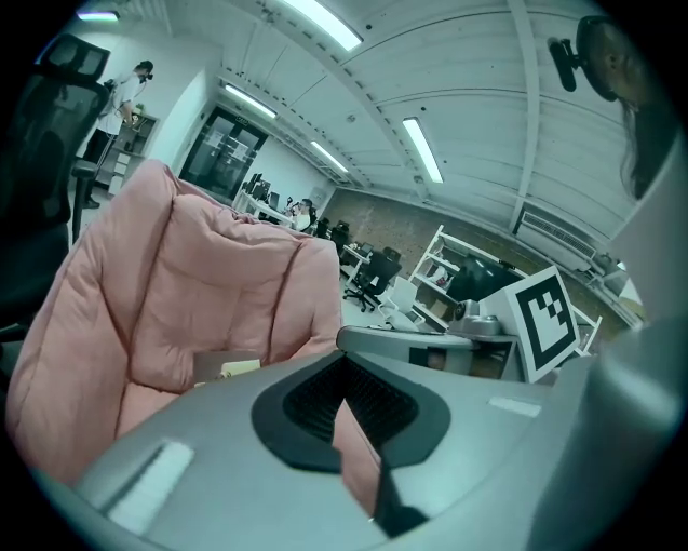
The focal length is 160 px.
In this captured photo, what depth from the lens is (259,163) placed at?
4.026 meters

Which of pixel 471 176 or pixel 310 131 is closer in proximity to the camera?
pixel 471 176

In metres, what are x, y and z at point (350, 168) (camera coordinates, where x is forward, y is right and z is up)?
(4.215, 0.192, 3.120)

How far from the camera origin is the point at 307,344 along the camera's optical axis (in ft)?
1.326

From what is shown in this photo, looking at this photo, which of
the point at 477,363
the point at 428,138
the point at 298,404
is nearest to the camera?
the point at 298,404

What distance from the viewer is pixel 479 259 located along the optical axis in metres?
2.277

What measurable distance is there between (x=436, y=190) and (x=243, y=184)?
5.294m

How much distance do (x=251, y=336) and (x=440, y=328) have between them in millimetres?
2804

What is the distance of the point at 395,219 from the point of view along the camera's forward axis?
4.077 metres

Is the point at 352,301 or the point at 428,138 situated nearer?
the point at 428,138

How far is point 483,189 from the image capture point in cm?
216.9

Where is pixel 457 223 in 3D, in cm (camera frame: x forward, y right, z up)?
(314.5, 254.8, 117.5)

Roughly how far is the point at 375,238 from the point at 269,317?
13.671ft

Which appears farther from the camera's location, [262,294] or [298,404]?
[262,294]

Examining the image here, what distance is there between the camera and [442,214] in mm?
3390

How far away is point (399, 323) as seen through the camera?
206.0 cm

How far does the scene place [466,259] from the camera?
240.9 cm

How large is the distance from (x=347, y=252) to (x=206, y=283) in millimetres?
3821

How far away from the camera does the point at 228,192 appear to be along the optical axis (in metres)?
3.985

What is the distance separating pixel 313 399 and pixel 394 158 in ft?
13.199

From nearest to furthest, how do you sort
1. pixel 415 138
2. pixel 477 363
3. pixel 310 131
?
pixel 477 363, pixel 415 138, pixel 310 131

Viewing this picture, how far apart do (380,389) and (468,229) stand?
4.102m

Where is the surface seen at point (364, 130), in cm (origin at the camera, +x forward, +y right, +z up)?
(251.9, 40.2, 281.5)
